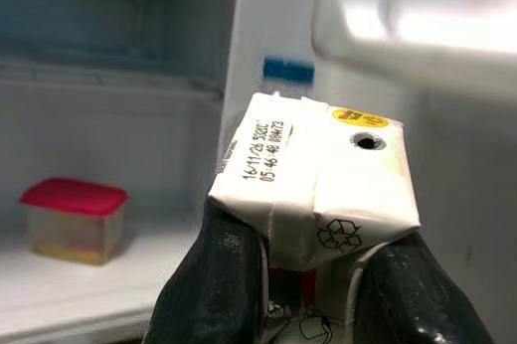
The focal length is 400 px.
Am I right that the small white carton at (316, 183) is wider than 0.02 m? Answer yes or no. yes
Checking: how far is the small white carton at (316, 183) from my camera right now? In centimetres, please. 7.2 cm
